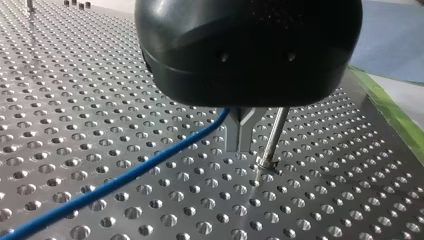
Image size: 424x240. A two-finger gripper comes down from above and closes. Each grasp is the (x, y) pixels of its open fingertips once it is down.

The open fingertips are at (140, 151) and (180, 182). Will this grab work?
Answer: Yes

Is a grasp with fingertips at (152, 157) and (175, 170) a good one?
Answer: Yes

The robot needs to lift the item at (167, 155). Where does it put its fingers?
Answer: [[150, 153], [180, 174]]

